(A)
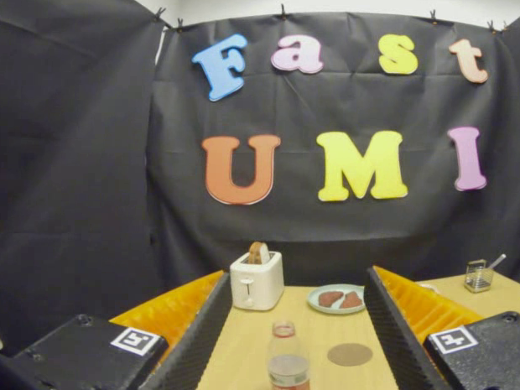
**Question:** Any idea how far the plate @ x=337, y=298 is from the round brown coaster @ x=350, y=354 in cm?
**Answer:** 31.8

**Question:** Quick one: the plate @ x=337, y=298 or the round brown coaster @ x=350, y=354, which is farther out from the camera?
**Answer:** plate

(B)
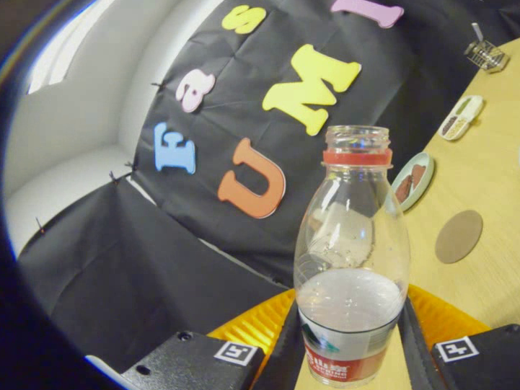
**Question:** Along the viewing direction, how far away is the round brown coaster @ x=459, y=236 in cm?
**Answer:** 25.6

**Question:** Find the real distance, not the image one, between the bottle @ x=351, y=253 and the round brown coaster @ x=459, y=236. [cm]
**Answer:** 31.7

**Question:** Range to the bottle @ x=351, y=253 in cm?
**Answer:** 8.8

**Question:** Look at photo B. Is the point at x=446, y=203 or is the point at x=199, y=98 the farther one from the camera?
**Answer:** point at x=199, y=98

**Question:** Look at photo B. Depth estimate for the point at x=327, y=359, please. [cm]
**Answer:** 9.9

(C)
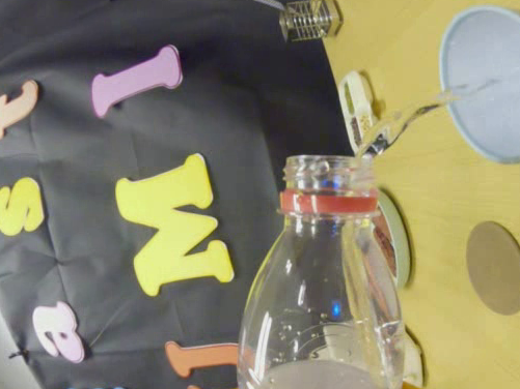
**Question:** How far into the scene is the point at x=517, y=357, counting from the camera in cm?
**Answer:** 21.7

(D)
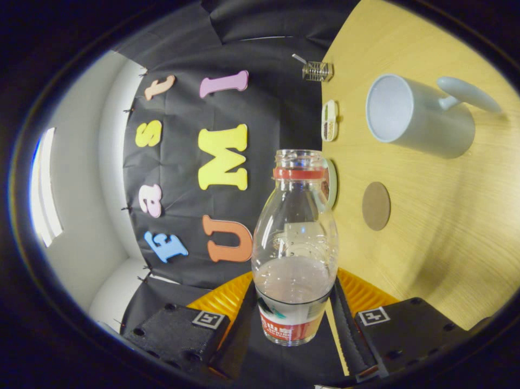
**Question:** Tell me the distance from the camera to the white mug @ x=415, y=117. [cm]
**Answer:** 7.7

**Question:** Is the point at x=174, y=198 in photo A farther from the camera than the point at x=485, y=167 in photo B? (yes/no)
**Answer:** Yes

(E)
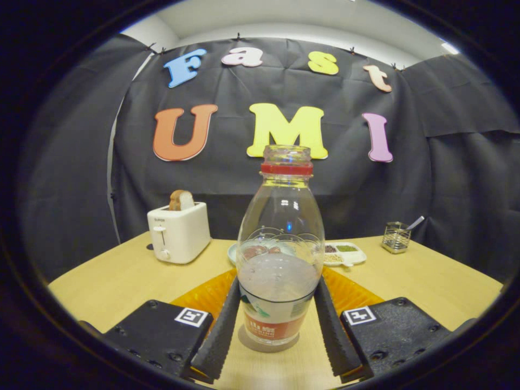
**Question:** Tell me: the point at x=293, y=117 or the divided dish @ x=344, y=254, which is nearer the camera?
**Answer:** divided dish @ x=344, y=254

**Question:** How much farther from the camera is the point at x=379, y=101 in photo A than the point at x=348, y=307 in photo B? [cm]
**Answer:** 89.3

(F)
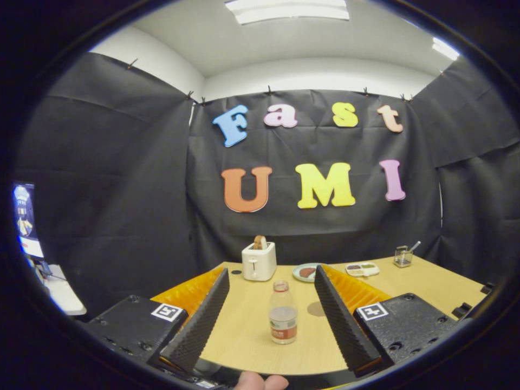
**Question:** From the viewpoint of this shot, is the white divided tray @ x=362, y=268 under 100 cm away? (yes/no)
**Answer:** Yes

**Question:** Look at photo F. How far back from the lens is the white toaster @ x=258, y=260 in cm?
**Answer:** 72.9

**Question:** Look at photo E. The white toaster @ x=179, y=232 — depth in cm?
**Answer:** 44.2

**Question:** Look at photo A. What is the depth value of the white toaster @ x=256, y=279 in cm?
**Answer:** 76.6

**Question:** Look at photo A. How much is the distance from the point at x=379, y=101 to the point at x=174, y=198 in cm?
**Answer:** 97.5

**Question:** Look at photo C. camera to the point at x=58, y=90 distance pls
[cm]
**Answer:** 91.2

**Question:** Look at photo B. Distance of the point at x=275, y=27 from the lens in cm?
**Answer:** 79.1

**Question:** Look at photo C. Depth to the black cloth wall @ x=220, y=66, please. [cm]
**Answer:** 86.9

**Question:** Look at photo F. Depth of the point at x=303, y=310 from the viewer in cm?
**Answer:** 42.9

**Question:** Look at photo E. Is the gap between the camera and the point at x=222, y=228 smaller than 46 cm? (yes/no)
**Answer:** No

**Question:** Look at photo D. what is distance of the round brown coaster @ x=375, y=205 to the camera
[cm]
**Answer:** 29.1

